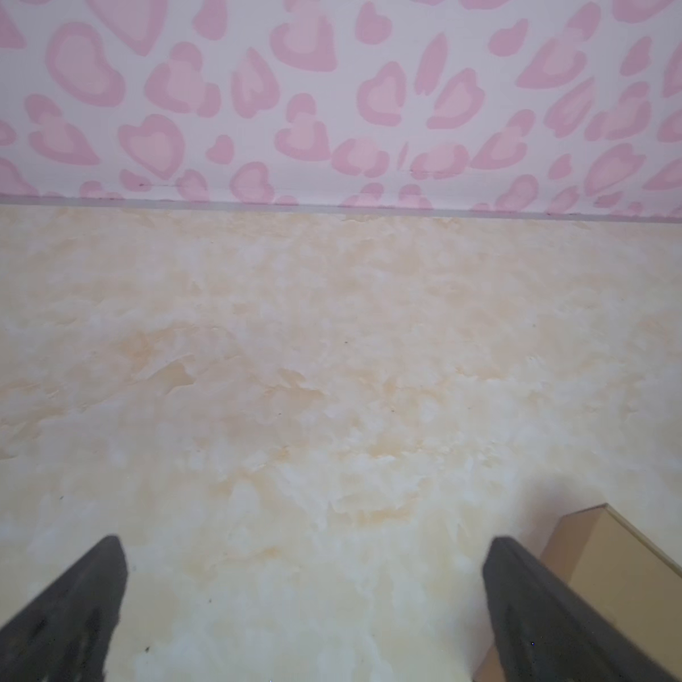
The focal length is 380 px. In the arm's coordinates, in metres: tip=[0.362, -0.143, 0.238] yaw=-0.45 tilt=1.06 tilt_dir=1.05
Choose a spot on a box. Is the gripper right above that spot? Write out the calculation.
Box: pixel (604, 560)
Where the gripper would land: (264, 598)
Offset right in the image ≈ 0.239 m
Offset up in the image ≈ 0.018 m
Image right, in the arm's axes = (cos(yaw), sin(yaw)) = (cos(-0.45), sin(-0.45)) = (0.900, -0.435)
Image up, in the arm's axes = (-sin(yaw), cos(yaw)) = (0.435, 0.900)
Move = offset right × image right + offset up × image up = 0.239 × (0.900, -0.435) + 0.018 × (0.435, 0.900) = (0.223, -0.088) m
Target = tip + move = (0.362, -0.143) + (0.223, -0.088) = (0.585, -0.231) m
Length of the move = √(0.223² + (-0.088)²) = 0.240 m
Lined up (within 0.02 m)? 0.240 ≥ 0.02, so no
